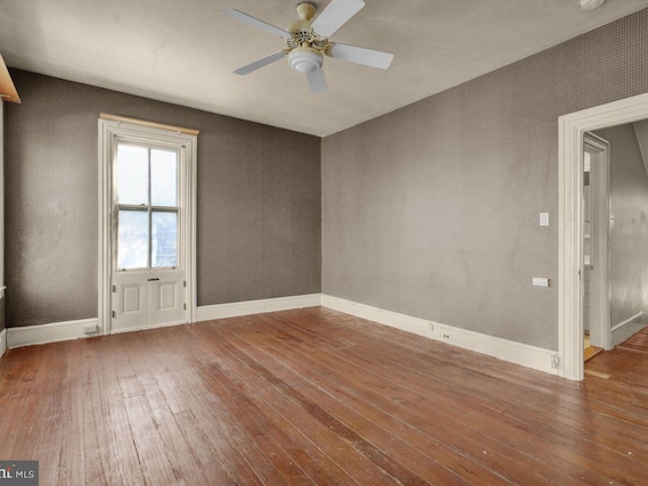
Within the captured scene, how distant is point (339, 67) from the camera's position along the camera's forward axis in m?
3.61

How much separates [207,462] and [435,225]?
11.2ft

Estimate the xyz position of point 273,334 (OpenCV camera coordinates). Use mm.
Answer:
(-636, 1159, 4423)

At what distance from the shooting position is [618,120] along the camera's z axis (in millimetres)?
2767

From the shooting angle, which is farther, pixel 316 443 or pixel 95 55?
pixel 95 55

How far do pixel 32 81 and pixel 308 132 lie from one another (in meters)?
3.64

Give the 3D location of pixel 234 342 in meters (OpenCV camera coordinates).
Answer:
(-1.06, 1.17, 4.09)

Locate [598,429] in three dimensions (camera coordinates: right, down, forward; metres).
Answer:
(1.77, 1.21, 2.24)

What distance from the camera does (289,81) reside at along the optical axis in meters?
3.96

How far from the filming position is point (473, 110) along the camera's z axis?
12.6 feet

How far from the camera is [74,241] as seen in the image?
4.11 meters

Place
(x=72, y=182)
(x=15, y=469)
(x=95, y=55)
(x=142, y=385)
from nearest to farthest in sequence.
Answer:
(x=15, y=469)
(x=142, y=385)
(x=95, y=55)
(x=72, y=182)

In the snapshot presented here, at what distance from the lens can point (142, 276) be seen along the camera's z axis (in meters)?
4.56

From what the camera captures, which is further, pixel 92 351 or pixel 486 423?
pixel 92 351

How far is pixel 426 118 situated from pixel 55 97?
439cm

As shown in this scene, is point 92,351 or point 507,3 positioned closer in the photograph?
point 507,3

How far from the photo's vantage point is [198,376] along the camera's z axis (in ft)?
10.2

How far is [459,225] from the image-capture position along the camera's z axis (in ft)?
13.1

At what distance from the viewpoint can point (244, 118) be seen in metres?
5.33

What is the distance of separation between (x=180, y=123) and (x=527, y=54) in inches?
166

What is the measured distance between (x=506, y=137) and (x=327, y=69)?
1.98 metres

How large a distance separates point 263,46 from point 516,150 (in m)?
2.65

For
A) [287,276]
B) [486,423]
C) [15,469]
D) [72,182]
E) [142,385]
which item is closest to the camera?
[15,469]
